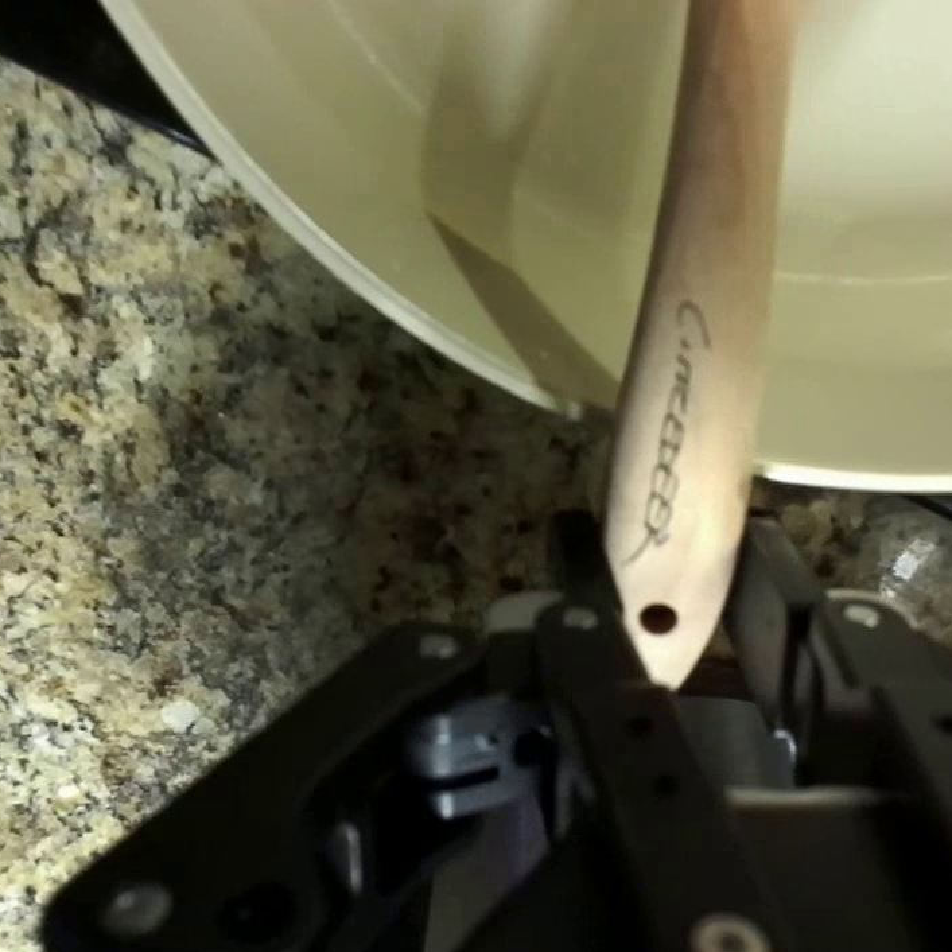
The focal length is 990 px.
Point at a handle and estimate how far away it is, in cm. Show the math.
Pixel: (698, 345)
Endpoints: (634, 331), (763, 347)
Span in the image = √((763 - 634)² + (347 - 331)²) = 130 px
Actual span ≈ 1.9 cm
Depth = focal length · actual span / span in the image = 990 · 1.9 / 130 = 14.5 cm
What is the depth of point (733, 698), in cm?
29.4
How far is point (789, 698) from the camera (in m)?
0.144
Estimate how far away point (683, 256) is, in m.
0.144
